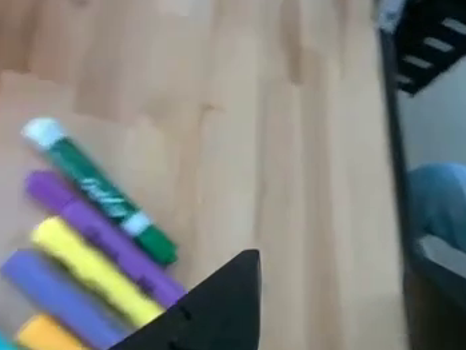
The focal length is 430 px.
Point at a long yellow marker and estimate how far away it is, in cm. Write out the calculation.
Location: (56, 238)
Opposite edges: (85, 285), (107, 260)
Size in the image = √((107 - 85)² + (285 - 260)²) = 33 px
Physical size ≈ 1.8 cm
Distance from the camera = focal length · physical size / size in the image = 430 · 1.8 / 33 = 23.5 cm
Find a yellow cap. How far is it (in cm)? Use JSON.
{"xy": [44, 337], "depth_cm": 22.9}
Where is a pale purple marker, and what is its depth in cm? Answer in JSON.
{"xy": [59, 297], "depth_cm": 24.0}
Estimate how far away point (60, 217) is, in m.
0.257
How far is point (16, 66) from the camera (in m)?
0.288
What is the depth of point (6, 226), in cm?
25.2
